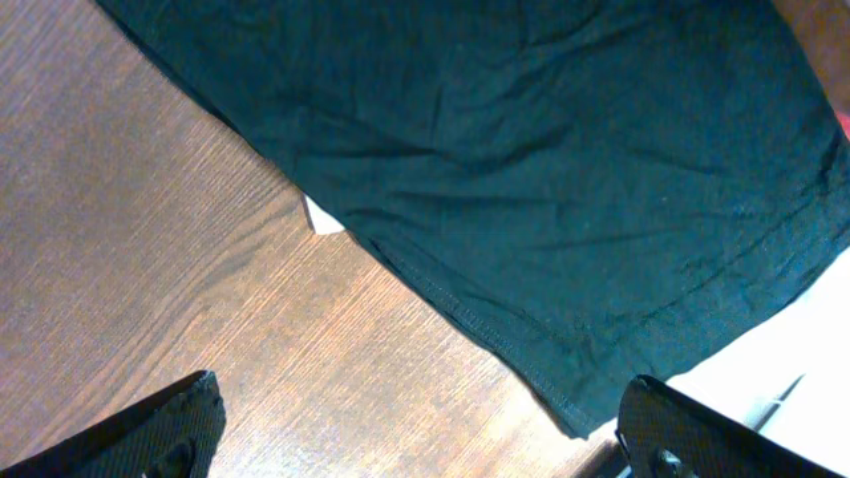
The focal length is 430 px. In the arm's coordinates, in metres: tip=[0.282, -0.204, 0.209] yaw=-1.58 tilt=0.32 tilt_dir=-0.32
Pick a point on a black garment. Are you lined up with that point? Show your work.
Black garment: pixel (574, 154)
Where the gripper would land: (392, 249)
Gap right in the image: about 0.129 m
Gap up in the image: about 0.067 m
Image right, in the arm's axes = (cos(yaw), sin(yaw)) = (cos(-1.58), sin(-1.58)) = (-0.009, -1.000)
Image up, in the arm's axes = (-sin(yaw), cos(yaw)) = (1.000, -0.009)
Move = gap right * image right + gap up * image up = 0.129 * (-0.009, -1.000) + 0.067 * (1.000, -0.009) = (0.066, -0.130) m
Target = tip + move = (0.282, -0.204) + (0.066, -0.130) = (0.348, -0.334) m
Length of the move = sqrt(0.066^2 + (-0.130)^2) = 0.146 m
Lined up (within 0.02 m)? 0.146 >= 0.02, so no
